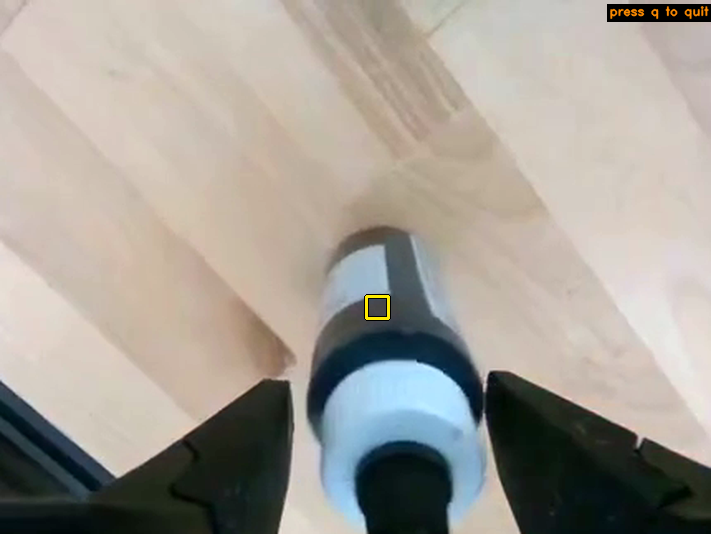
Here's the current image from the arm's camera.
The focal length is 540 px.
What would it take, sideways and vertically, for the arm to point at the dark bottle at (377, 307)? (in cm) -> 0.3 cm left and 1.8 cm up.
